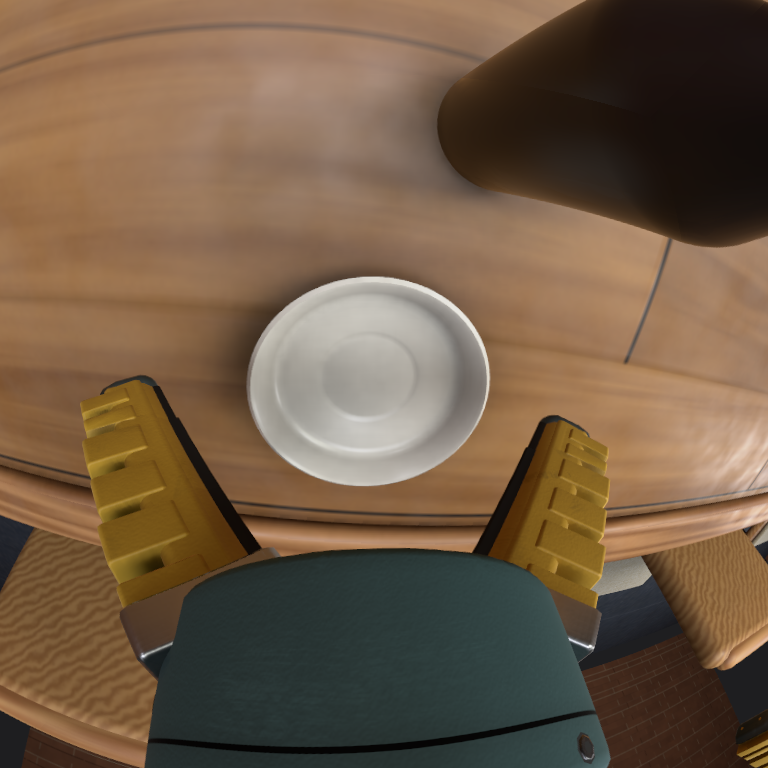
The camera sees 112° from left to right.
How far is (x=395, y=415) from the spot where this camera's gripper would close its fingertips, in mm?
86

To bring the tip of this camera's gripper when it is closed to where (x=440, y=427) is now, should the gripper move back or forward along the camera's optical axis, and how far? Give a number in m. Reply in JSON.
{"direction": "forward", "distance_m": 0.084}

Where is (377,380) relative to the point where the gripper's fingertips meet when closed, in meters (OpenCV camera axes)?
(0.006, -0.018, 0.075)

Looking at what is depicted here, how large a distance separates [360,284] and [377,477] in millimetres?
103

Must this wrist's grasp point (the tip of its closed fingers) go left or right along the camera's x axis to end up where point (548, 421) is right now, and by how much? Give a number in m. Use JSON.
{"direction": "right", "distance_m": 0.061}

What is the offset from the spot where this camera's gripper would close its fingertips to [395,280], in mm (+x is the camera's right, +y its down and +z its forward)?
(14, -56, 31)

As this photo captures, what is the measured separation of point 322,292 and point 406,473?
0.341 feet

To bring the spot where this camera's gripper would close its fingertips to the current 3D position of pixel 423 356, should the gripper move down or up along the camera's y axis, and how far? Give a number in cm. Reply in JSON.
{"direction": "up", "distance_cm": 3.0}

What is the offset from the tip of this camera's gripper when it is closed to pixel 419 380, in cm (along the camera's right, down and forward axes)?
(2.7, -1.8, 7.6)

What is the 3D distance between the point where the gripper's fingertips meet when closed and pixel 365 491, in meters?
0.132

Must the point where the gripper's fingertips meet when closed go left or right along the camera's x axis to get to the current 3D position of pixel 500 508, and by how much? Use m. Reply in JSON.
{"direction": "right", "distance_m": 0.035}

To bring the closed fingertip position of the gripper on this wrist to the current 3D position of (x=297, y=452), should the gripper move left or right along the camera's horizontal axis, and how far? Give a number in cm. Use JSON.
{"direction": "left", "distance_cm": 3.4}

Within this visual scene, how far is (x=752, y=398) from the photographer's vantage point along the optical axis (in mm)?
245

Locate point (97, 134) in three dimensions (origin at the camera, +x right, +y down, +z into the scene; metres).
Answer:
(-0.130, -0.113, 0.120)

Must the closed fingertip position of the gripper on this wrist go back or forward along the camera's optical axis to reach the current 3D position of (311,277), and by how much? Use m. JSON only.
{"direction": "forward", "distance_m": 0.052}

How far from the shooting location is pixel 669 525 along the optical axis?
29.6 cm

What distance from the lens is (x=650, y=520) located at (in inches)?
11.47

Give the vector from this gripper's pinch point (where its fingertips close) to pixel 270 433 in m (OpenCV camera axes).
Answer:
(-0.044, 0.007, 0.064)

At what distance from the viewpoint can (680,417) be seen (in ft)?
0.791

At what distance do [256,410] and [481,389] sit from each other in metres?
0.103
